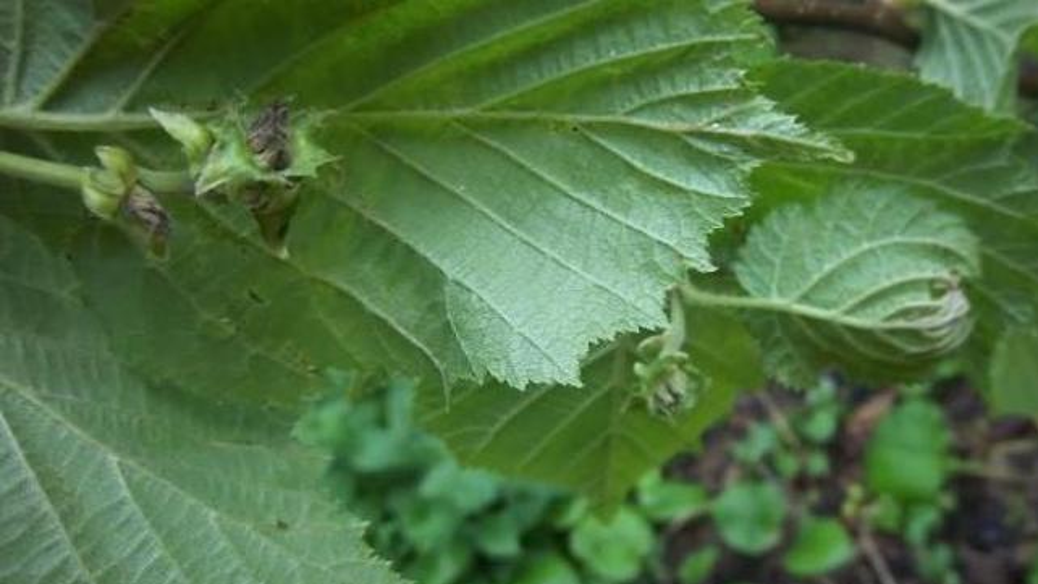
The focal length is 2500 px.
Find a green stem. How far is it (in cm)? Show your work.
Position in the image: (780, 308)
Endpoints: (679, 290), (915, 327)
Span in pixels = sqrt((915 - 679)^2 + (327 - 290)^2) = 239 px
True span: about 3.8 cm
Distance = focal length * true span / span in pixels = 2500 * 3.8 / 239 = 39.7 cm
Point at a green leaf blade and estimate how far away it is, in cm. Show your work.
Position in the image: (860, 283)
Endpoints: (741, 283), (977, 270)
Span in pixels = sqrt((977 - 741)^2 + (283 - 270)^2) = 236 px
True span: about 3.9 cm
Distance = focal length * true span / span in pixels = 2500 * 3.9 / 236 = 41.3 cm
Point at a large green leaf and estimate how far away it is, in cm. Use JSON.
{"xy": [969, 193], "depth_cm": 41.9}
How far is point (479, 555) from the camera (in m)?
0.839
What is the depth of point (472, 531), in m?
0.828
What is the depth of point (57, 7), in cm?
35.8
